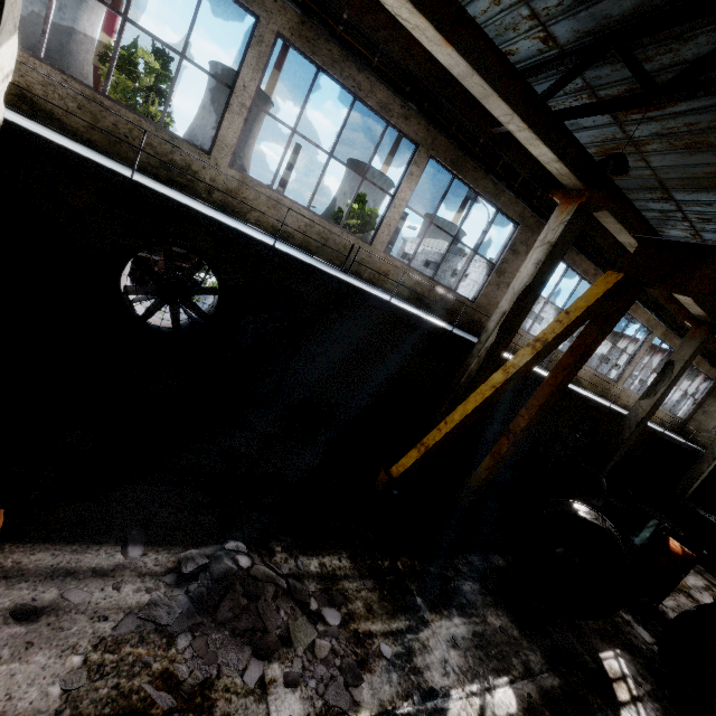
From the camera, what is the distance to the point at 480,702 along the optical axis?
16.0 feet

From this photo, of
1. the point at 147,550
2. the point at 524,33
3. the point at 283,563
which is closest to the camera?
the point at 147,550

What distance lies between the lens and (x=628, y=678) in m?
6.66

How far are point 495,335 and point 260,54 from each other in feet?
24.2

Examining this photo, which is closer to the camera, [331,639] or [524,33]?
[331,639]

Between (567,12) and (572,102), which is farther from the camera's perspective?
(572,102)

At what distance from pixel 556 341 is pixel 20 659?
27.0 feet

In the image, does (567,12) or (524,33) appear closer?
(567,12)

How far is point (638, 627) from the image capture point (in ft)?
27.5

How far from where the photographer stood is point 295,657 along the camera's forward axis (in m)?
4.29

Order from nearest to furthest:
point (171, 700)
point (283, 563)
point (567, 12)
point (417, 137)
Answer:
point (171, 700), point (283, 563), point (567, 12), point (417, 137)

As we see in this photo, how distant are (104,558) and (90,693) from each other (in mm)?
1389

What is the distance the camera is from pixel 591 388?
1561cm

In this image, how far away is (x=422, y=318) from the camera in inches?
305

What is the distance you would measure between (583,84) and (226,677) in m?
11.2

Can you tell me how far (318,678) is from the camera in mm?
4203

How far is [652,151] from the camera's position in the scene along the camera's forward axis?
8039 millimetres

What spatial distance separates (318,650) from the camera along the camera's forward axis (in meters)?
4.49

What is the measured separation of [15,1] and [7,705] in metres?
6.66

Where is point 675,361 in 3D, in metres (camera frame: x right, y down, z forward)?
(10.42, 0.13, 11.76)

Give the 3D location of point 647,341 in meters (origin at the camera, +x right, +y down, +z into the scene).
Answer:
(12.70, -0.71, 15.73)

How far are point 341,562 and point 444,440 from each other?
3141mm

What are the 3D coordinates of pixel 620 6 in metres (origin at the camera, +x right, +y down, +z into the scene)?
(3.98, -5.34, 5.43)
